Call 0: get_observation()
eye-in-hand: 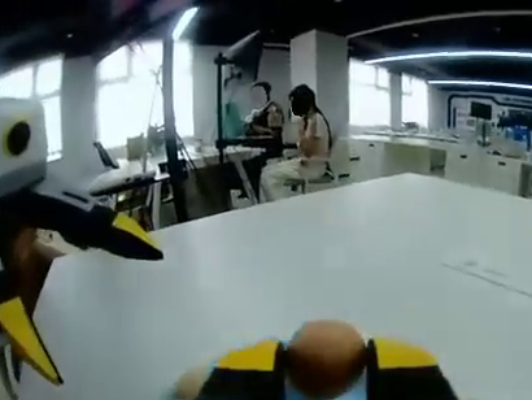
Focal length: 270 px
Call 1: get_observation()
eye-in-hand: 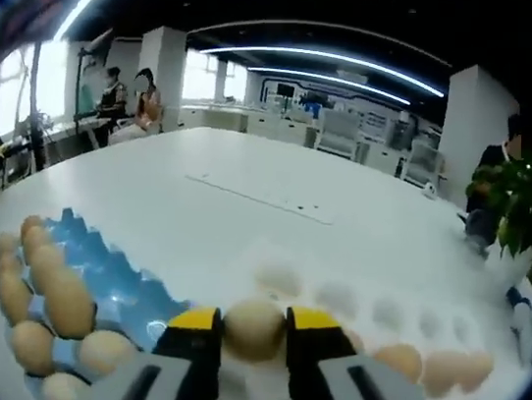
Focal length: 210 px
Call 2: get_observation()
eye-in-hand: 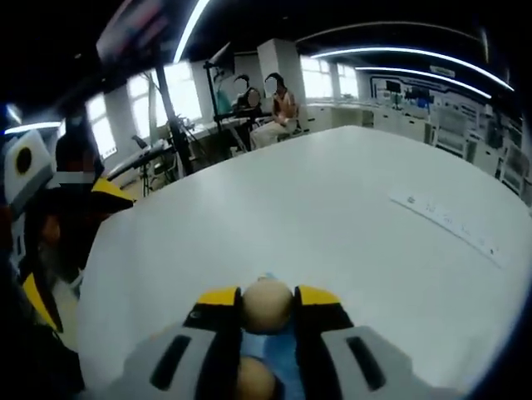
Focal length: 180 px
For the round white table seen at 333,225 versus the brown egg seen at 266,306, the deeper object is the round white table.
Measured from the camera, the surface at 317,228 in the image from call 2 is 0.22 metres away.
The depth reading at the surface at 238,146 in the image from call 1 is 0.69 metres.
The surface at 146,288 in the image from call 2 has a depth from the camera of 0.17 metres.
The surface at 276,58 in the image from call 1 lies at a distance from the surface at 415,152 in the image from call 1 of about 5.22 metres.
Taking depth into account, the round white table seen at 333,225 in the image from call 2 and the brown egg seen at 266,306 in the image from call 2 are 0.16 metres apart.
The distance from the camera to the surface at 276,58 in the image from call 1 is 5.25 metres.
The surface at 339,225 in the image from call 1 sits 0.31 metres from the camera.
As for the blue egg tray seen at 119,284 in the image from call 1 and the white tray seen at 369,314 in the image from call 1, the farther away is the white tray.
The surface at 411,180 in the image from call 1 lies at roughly 2.02 metres from the camera.
